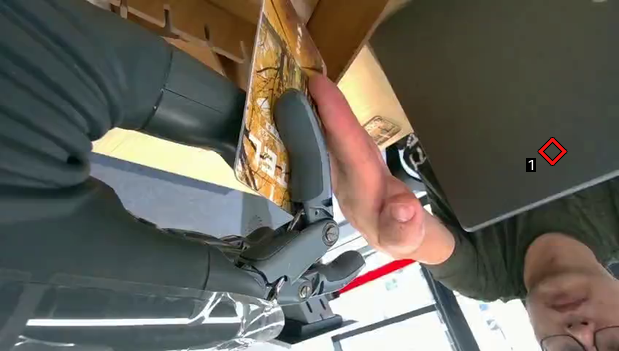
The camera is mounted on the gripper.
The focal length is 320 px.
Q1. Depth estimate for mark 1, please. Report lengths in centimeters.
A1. 20.4

